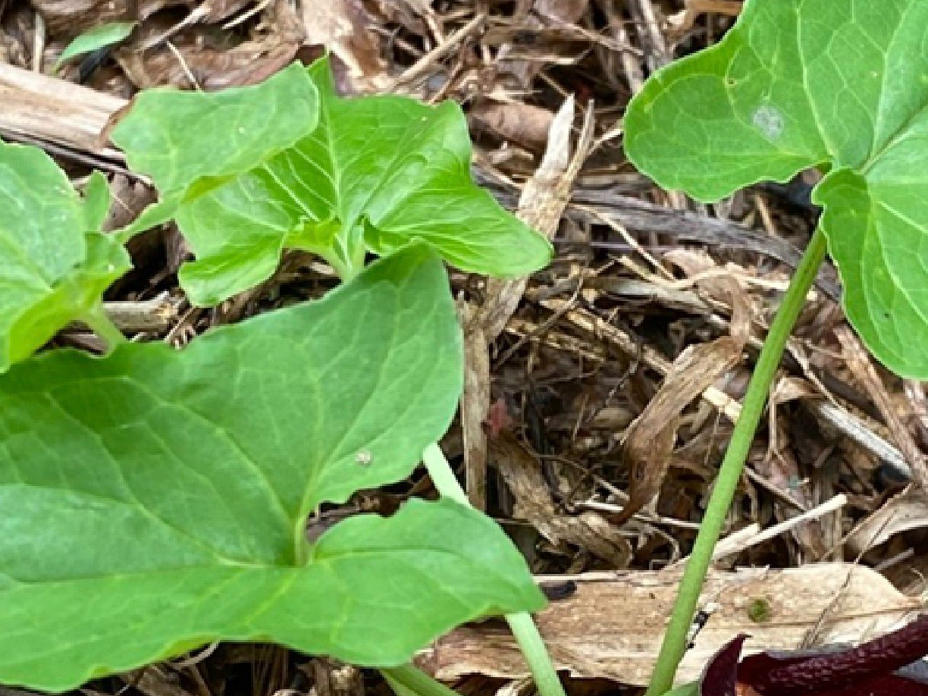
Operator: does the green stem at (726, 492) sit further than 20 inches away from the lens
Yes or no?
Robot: No.
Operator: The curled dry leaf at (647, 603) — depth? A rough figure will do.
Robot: ~15 inches.
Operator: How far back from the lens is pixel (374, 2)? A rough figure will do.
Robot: ~19 inches.
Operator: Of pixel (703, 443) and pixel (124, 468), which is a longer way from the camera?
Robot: Pixel (703, 443).
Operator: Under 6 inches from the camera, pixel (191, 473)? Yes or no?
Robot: No.
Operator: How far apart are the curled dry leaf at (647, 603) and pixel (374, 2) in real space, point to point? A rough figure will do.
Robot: ~7 inches.
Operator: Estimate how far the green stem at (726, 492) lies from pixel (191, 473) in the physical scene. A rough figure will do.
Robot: ~4 inches.
